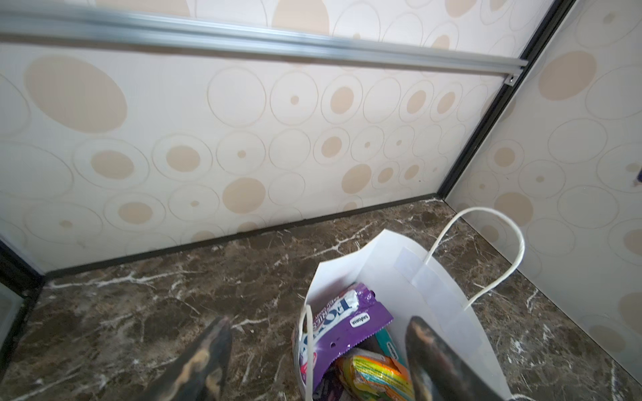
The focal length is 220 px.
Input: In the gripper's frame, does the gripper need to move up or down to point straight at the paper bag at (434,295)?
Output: Shift down.
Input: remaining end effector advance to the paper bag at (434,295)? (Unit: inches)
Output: Looks like 5.5 in.
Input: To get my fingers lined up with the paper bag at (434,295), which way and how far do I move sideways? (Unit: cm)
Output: Looks like 14.7 cm right.
